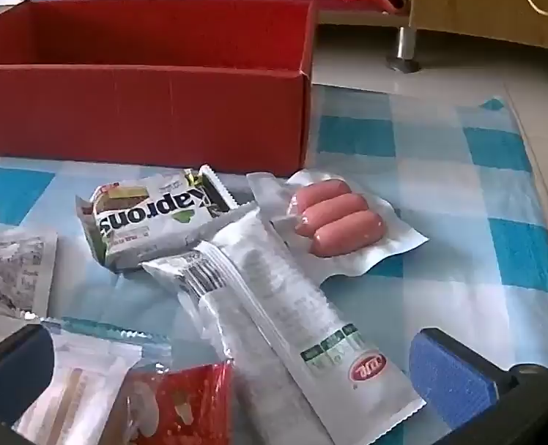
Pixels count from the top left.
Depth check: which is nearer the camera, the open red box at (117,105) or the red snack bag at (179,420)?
red snack bag
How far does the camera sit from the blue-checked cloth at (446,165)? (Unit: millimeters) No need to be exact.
360
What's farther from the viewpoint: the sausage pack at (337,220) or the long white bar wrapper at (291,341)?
sausage pack
